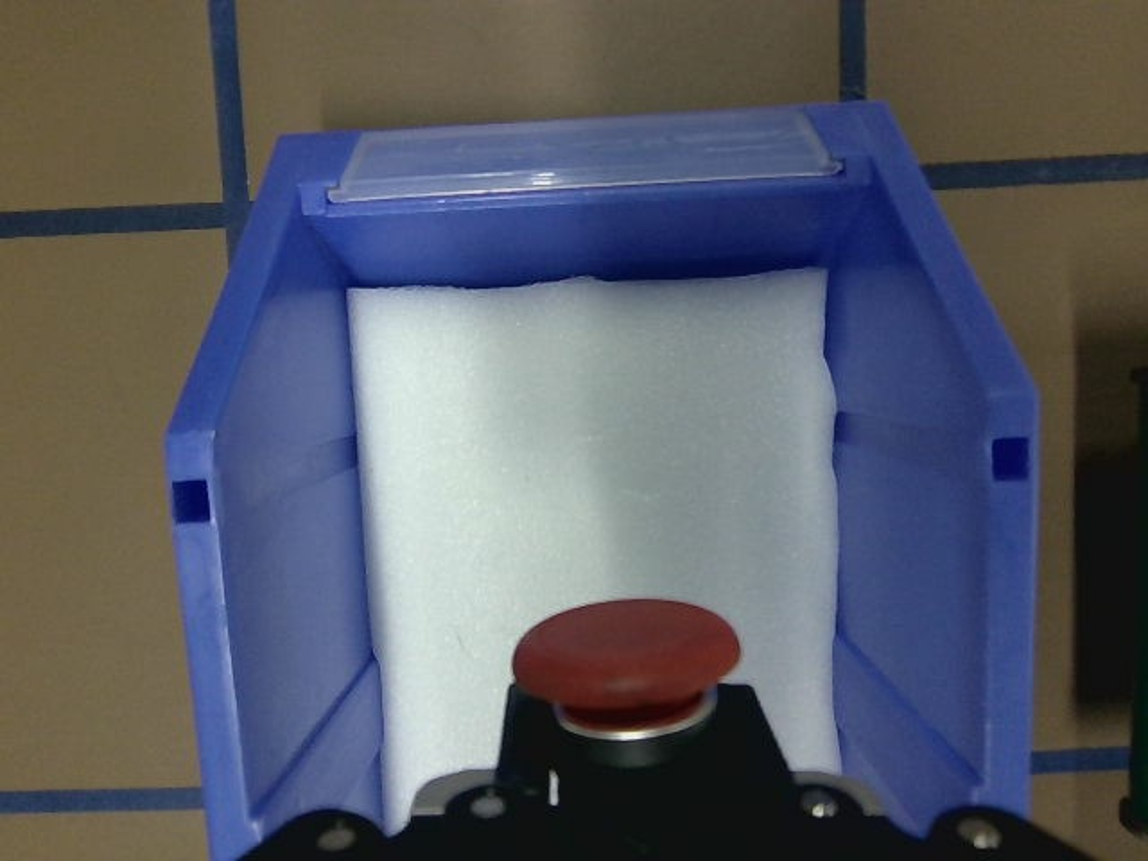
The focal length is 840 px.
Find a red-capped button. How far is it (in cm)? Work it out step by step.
Position in the image: (635, 662)
Edges: (513, 662), (736, 662)
Apparent span = 736 − 513 = 223 px
True span ≈ 3.9 cm
Distance = focal length × true span ÷ apparent span = 840 × 3.9 ÷ 223 = 14.7 cm
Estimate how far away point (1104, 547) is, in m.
0.341
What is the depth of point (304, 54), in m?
0.326
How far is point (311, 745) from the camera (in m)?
0.255
